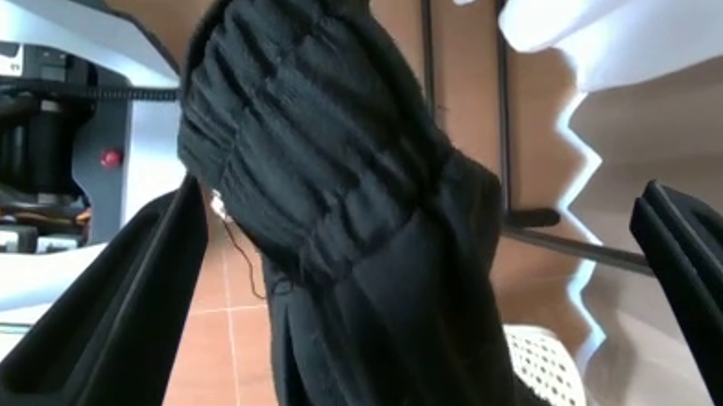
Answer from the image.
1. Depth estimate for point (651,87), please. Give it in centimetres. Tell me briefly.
The estimated depth of point (651,87) from the camera is 103.9 centimetres.
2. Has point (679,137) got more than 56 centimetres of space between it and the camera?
Yes
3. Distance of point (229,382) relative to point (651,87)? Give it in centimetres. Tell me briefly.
The estimated distance from point (229,382) to point (651,87) is 99.4 centimetres.
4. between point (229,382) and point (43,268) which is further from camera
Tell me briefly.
Comparing point (229,382) with point (43,268), the object at greater depth is point (229,382).
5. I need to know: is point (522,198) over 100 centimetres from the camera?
Yes
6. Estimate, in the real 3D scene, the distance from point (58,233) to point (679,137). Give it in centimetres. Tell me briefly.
The estimated distance from point (679,137) to point (58,233) is 109.5 centimetres.
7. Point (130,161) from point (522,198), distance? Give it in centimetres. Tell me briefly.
From point (130,161) to point (522,198) it is 81.1 centimetres.
